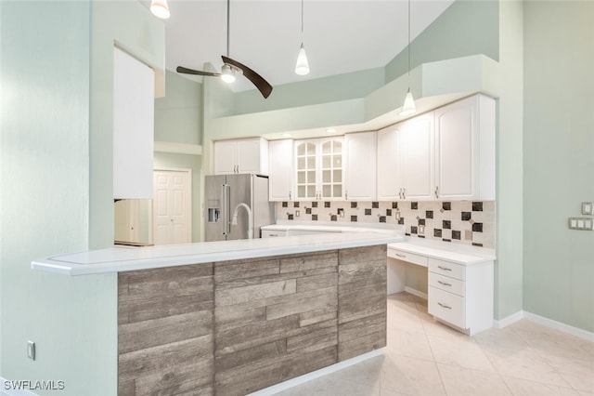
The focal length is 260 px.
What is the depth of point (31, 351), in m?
1.69
